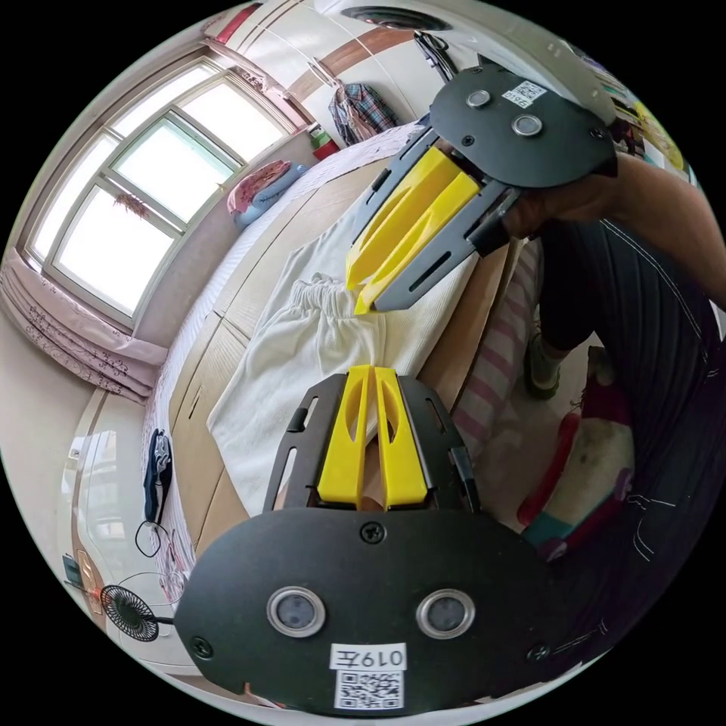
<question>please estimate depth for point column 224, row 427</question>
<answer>~35.3 cm</answer>
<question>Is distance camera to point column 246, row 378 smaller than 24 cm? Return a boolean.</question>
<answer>false</answer>
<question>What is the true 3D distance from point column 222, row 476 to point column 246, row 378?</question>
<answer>~22.0 cm</answer>
